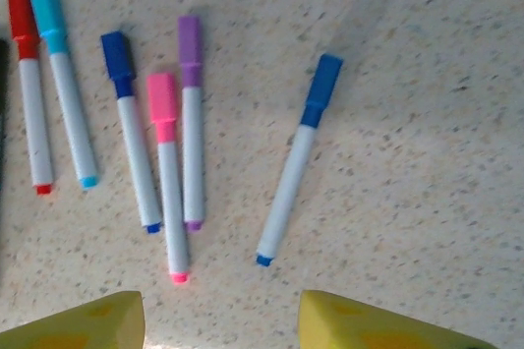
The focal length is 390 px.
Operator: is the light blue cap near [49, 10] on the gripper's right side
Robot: no
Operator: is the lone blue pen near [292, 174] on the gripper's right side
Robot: yes
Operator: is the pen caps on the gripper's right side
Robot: no
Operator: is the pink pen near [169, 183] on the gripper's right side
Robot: no
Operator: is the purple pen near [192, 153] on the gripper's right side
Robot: no
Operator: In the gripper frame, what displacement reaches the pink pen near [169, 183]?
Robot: left: 2.5 cm / down: 2.2 cm / forward: 10.4 cm
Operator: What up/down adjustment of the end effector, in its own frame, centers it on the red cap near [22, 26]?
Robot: up: 5.0 cm
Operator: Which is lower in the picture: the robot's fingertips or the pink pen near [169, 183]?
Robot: the robot's fingertips
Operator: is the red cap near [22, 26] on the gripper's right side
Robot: no
